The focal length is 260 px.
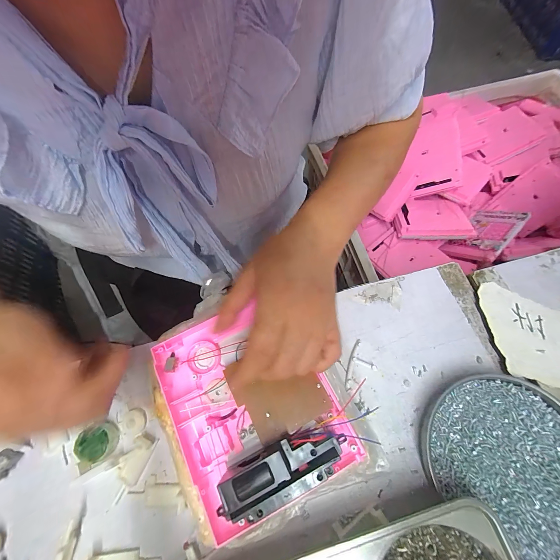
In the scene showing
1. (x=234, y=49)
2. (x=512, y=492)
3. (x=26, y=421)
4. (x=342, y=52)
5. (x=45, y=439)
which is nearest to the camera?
(x=26, y=421)

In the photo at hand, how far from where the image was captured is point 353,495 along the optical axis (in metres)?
0.229

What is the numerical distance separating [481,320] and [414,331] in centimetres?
7.2

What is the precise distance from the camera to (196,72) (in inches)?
6.48

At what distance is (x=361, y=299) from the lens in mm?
298

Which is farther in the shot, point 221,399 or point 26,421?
point 221,399

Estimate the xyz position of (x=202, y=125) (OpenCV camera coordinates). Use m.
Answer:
(-0.058, -0.113, 0.192)

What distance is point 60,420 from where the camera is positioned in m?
0.142

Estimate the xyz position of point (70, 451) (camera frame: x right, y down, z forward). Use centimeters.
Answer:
(-20.7, 17.0, 25.0)

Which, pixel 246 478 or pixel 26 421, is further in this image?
pixel 246 478

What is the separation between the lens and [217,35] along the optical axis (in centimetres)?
15.5

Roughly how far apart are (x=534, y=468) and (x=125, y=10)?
43.4 cm

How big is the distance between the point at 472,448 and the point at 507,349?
10.1 cm

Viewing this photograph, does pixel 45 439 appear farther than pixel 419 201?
No

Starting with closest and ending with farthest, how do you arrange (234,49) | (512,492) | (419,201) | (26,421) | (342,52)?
(26,421)
(234,49)
(342,52)
(512,492)
(419,201)

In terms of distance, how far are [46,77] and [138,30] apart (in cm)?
5.5

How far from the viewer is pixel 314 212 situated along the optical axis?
0.231 meters

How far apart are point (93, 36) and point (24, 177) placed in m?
0.099

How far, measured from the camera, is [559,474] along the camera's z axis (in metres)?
0.220

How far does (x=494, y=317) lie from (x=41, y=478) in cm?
48.1

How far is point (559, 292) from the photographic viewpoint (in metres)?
0.285

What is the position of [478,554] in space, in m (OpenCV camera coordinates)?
(0.141, 0.195, 0.183)

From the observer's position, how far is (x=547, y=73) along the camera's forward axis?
0.823 metres
